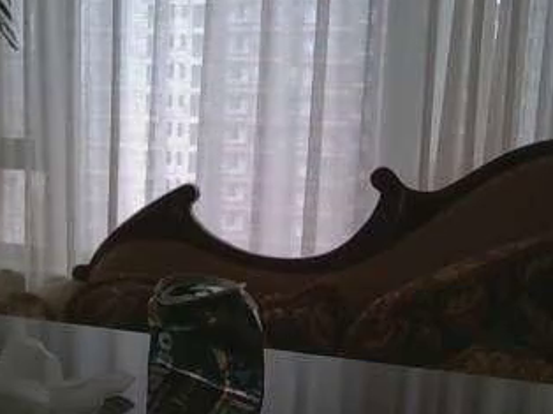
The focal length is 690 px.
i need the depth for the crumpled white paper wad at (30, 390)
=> 39.3 cm
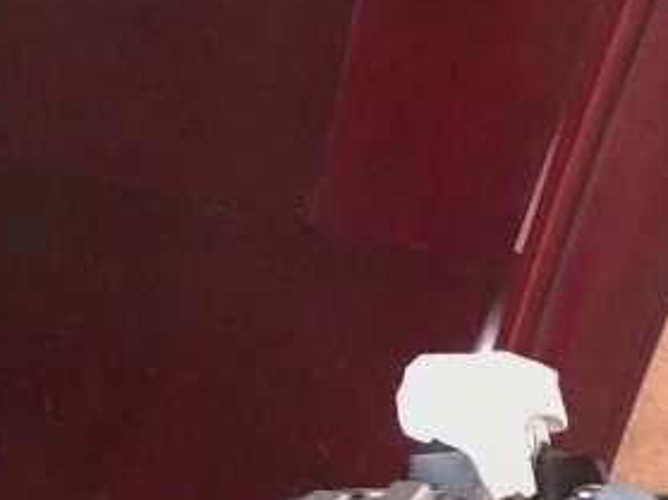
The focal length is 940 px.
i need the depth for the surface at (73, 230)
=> 80.5 cm
